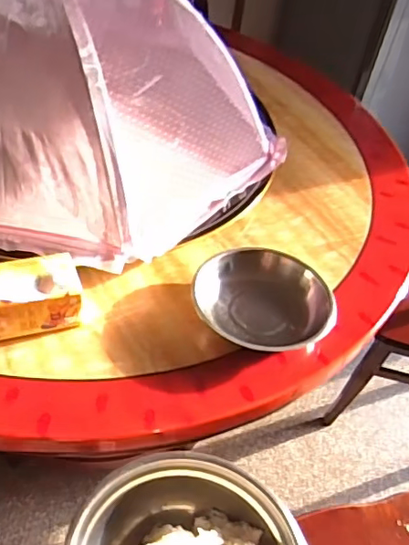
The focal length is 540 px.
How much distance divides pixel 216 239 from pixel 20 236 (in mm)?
321

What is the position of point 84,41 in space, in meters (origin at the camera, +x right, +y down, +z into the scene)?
(-0.162, -0.289, 0.803)

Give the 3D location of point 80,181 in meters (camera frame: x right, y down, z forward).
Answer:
(-0.178, -0.119, 0.811)

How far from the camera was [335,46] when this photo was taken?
2.19 meters

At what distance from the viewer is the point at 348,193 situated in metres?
1.10

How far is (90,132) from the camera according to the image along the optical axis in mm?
799

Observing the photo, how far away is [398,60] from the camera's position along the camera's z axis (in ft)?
7.41

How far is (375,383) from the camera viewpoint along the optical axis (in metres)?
1.66

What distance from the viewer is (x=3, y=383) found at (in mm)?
685

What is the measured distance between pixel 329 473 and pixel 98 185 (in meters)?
1.09

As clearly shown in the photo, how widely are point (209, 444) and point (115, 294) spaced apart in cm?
83.6

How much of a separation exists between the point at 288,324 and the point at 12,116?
19.31 inches

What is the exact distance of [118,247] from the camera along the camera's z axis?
2.711ft

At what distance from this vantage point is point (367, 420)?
1.63 m

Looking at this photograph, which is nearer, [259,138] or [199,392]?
[199,392]

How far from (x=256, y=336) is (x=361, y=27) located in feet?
5.21

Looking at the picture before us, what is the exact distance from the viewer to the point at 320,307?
81.1 cm

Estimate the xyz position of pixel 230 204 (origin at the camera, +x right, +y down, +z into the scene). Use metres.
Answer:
(0.040, -0.100, 0.959)

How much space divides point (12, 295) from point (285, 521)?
0.46m
